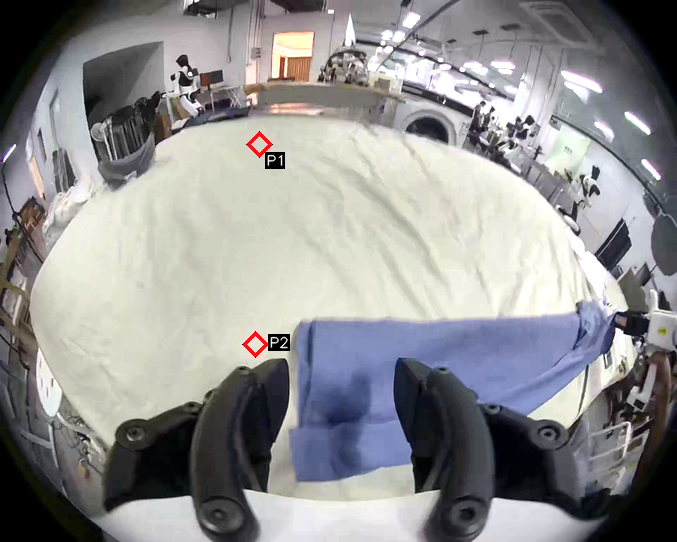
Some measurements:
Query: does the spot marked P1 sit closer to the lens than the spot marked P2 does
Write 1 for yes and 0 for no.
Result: 0
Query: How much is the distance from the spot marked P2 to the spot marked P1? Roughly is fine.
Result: around 47 centimetres
